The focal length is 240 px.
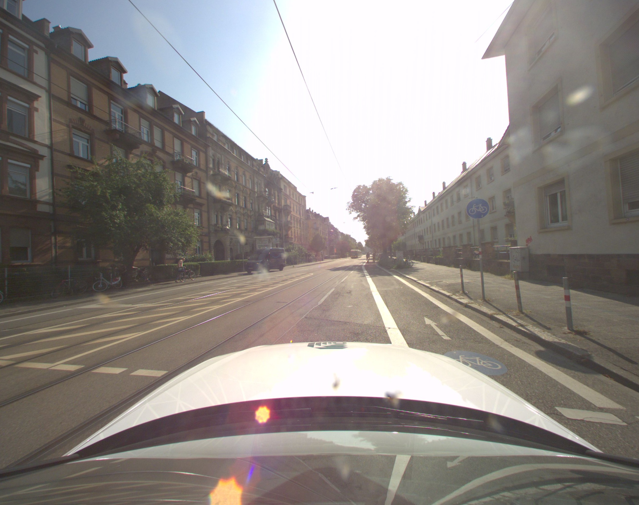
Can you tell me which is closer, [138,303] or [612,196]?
[612,196]

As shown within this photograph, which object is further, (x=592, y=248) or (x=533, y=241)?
(x=533, y=241)

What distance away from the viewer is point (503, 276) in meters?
10.6

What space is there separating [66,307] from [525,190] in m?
18.5

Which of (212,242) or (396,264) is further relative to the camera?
(212,242)

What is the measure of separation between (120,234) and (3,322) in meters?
7.97

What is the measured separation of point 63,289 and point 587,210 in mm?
20816

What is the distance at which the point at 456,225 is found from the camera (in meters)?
34.7

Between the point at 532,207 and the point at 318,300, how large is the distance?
8940mm

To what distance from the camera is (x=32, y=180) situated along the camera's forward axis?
14399 millimetres

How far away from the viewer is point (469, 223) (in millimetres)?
30057

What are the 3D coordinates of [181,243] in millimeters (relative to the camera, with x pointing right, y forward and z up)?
(-10067, 16881, 500)

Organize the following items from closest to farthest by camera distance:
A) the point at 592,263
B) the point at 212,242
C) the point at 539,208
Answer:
the point at 592,263 < the point at 539,208 < the point at 212,242

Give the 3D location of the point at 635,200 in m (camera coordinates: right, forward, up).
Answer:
(7.84, 6.02, 1.25)

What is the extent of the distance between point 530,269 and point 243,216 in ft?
119

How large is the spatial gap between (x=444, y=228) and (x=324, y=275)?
101ft

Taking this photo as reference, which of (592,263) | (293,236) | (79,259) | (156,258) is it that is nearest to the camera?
(592,263)

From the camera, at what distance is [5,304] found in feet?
32.8

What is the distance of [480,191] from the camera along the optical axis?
2663cm

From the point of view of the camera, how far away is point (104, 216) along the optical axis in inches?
524

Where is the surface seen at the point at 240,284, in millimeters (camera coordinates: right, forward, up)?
(-4911, 14008, -1941)

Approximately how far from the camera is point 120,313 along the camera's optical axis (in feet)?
24.1

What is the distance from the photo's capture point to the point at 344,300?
7.73 meters
